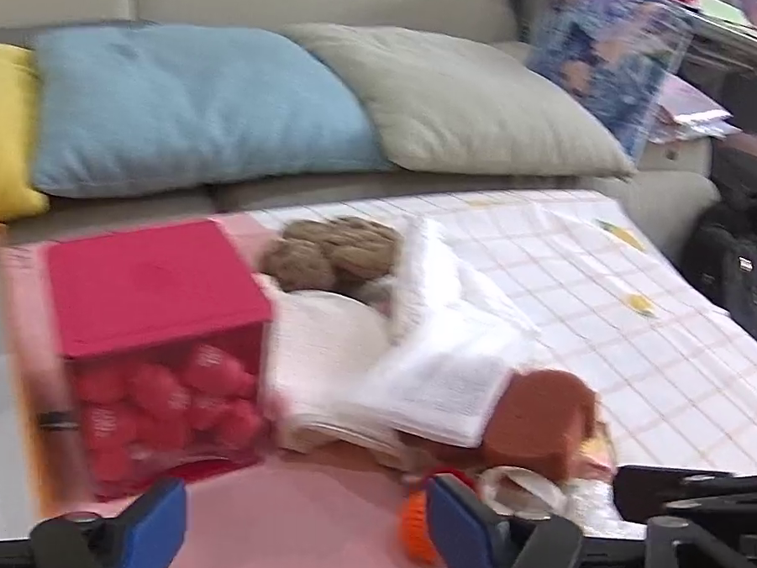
A gripper closing on the red box needs an opening of about 11 cm.
Along its longest axis, the red box measures 16 cm.
From where the picture was taken, the red box is about 32 cm away.
